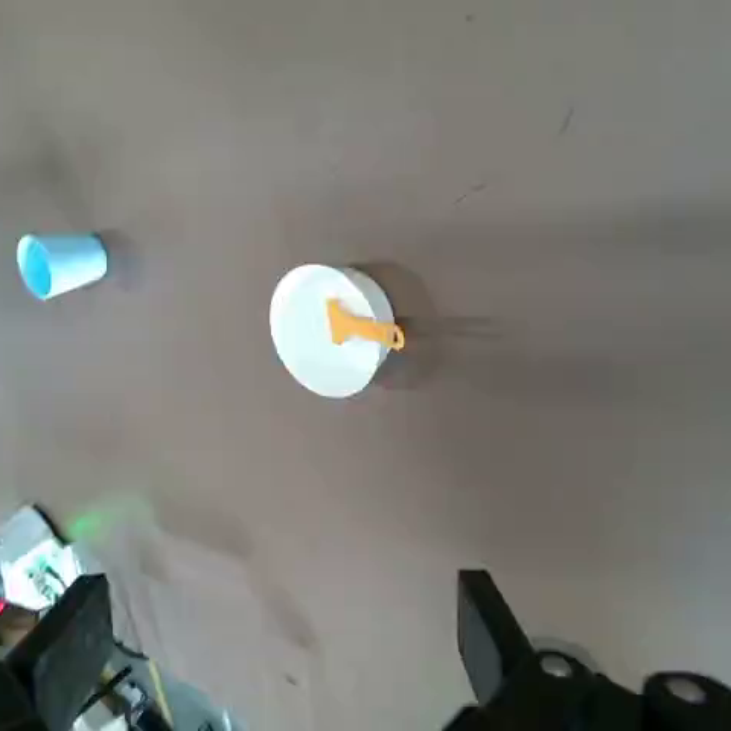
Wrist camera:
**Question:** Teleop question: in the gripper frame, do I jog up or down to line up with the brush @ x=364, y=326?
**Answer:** Up

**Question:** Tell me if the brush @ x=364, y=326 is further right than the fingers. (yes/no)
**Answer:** Yes

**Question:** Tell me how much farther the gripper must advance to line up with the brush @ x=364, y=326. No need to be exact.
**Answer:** About 34cm

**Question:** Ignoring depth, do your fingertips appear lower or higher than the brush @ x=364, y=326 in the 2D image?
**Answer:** Lower

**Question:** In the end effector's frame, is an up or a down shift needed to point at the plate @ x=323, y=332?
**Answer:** Up

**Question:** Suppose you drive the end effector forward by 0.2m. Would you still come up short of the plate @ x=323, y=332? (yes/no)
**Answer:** Yes

